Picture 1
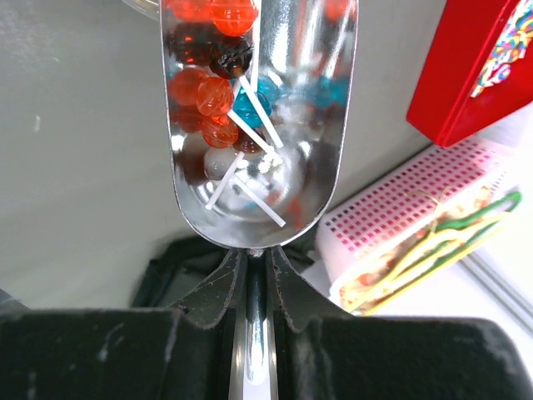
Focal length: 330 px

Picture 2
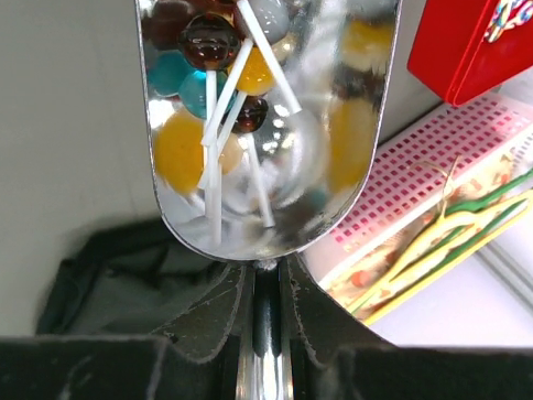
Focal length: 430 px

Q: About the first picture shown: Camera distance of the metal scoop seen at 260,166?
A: 12.1 centimeters
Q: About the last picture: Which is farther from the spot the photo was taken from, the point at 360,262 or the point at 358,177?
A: The point at 360,262
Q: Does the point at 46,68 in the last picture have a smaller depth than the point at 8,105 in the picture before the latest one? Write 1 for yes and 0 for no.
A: 0
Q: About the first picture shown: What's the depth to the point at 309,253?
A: 46.8 centimeters
